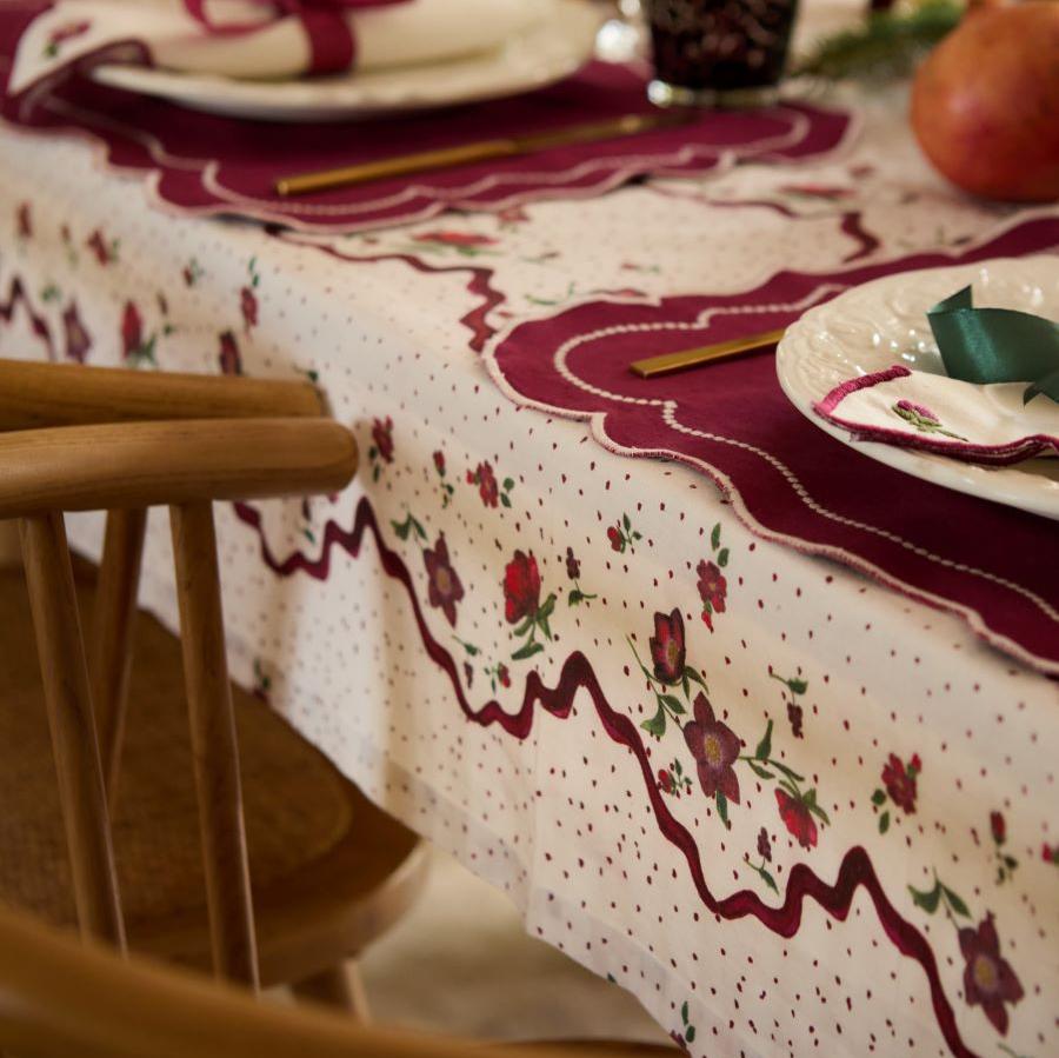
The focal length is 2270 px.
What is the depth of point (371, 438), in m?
0.86
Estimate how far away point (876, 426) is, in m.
0.68
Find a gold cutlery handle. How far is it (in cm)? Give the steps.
Location: (398, 166)
Endpoints: (275, 187), (515, 145)
Size in the image = √((515 − 275)² + (187 − 145)²) = 244 px
Physical size ≈ 11.0 cm
Distance from the camera = focal length × physical size / size in the image = 2270 × 11.0 / 244 = 102.3 cm
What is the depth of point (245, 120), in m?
1.11
